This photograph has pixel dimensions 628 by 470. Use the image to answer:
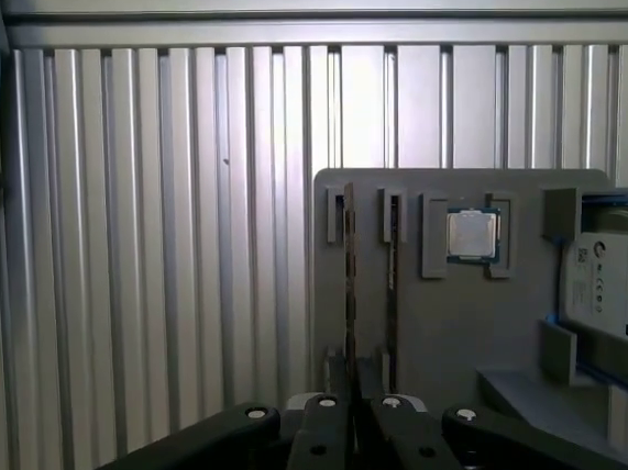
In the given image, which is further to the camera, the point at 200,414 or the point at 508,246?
the point at 200,414

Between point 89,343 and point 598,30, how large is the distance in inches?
16.75

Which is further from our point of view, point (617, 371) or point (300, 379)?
point (300, 379)

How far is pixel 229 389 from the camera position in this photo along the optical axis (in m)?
0.31

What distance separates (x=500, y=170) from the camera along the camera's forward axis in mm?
298

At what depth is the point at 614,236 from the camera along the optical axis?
0.802 feet

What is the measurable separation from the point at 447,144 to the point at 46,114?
28.2cm

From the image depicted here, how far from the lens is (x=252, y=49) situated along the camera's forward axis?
30.2cm

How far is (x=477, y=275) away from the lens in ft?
0.99

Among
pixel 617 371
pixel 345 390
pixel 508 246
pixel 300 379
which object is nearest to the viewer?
pixel 345 390

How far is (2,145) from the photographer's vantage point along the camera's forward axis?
304 mm

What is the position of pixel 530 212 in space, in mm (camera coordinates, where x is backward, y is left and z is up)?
(-299, -151, 16)

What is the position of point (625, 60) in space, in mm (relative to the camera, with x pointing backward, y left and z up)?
(-300, -219, 123)

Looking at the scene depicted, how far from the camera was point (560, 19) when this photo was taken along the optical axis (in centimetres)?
30.1

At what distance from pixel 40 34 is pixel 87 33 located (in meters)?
0.03

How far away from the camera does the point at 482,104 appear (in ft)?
0.99

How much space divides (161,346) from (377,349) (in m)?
0.15

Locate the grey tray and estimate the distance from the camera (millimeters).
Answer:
[450,343], 305 millimeters

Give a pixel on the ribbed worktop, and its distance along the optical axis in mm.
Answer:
(164,244), 309 mm
